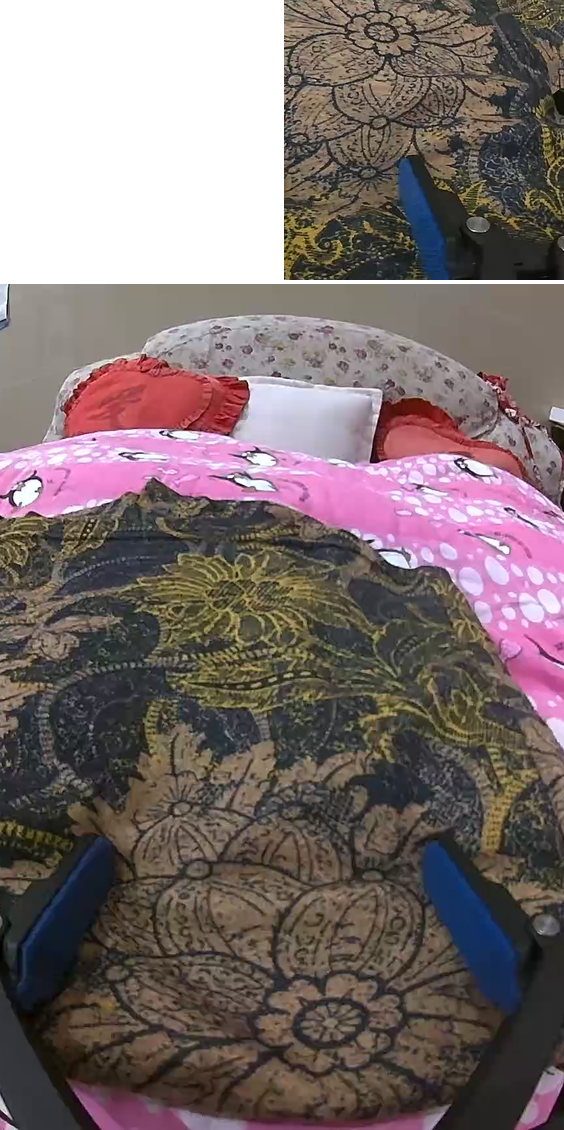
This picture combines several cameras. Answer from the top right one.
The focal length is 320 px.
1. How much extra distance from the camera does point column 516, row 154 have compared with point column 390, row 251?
3.1 cm
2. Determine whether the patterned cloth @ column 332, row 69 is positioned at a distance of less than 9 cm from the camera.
No
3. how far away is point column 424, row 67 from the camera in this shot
15.3 cm
